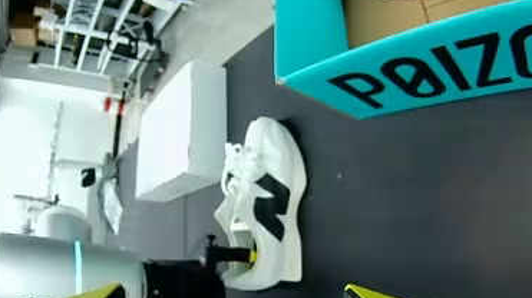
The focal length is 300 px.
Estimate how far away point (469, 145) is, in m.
0.27
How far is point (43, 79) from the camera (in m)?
4.15
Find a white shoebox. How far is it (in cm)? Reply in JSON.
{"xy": [184, 123], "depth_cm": 66.2}
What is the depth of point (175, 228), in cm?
88.8
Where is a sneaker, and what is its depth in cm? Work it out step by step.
Location: (264, 181)
Endpoints: (256, 290), (264, 118)
Size in pixels = sqrt((264 - 256)^2 + (290 - 118)^2) = 172 px
Actual size: about 27.9 cm
Depth = focal length * actual size / size in pixels = 300 * 27.9 / 172 = 48.7 cm
